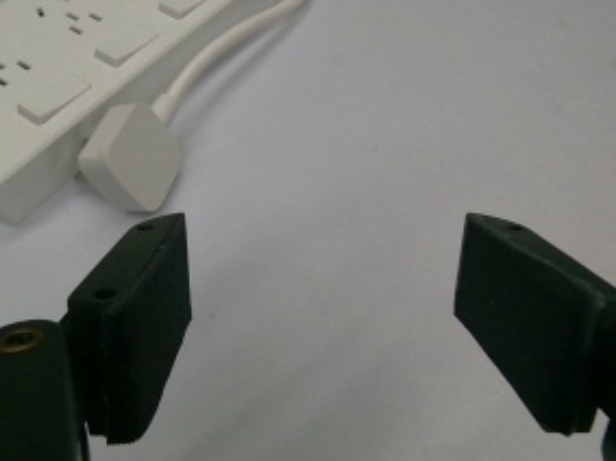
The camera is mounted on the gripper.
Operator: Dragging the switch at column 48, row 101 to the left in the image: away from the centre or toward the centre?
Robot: away from the centre
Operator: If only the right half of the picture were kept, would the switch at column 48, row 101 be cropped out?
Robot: yes
